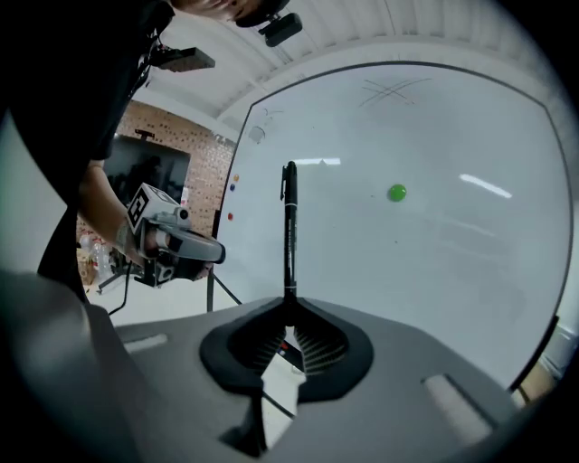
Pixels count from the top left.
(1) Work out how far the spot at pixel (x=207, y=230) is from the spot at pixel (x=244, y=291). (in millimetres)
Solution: 2466 millimetres
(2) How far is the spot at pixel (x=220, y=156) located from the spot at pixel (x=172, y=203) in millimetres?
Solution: 2602 millimetres
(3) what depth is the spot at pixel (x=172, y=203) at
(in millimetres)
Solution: 190 millimetres
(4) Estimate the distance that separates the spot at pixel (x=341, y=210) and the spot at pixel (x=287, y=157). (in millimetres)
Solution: 230 millimetres
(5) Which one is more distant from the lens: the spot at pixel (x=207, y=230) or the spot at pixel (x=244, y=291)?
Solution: the spot at pixel (x=207, y=230)
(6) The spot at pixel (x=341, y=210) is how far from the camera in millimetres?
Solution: 280 millimetres
